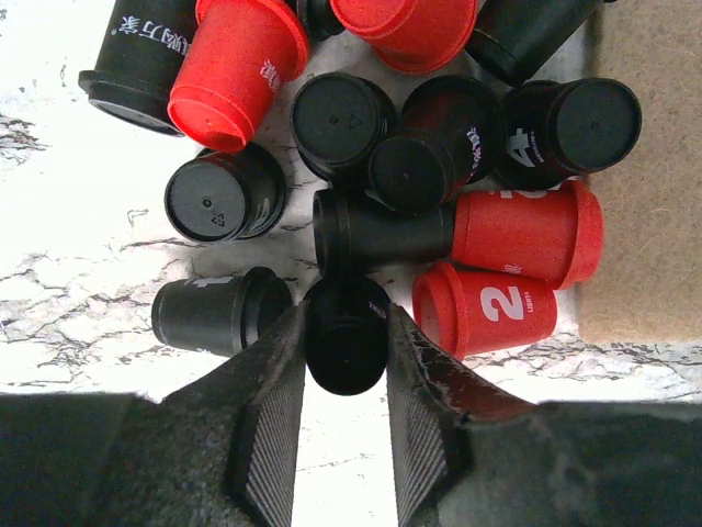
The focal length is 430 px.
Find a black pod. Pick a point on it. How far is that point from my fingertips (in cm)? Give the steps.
Where the fingertips would meet: at (336, 318), depth: about 14.9 cm
Black pod: at (574, 129), depth: about 11.5 cm
Forward = object depth - fingertip depth = 11.5 - 14.9 = -3.4 cm
Right of the fingertips: about 6.5 cm
Down from the fingertips: about -5.5 cm
Total distance = sqrt(forward^2 + right^2 + down^2) = sqrt((-3.4)^2 + 6.5^2 + (-5.5)^2) = 9.2 cm
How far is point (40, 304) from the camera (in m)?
0.18
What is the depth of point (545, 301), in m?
0.14
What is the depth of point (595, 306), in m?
0.16
